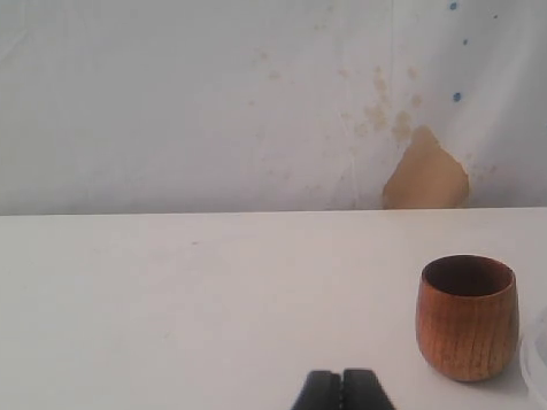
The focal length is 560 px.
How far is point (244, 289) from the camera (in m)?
0.547
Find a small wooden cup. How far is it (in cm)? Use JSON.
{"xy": [468, 299], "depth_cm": 37.7}
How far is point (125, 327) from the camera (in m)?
0.502
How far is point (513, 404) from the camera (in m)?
0.394
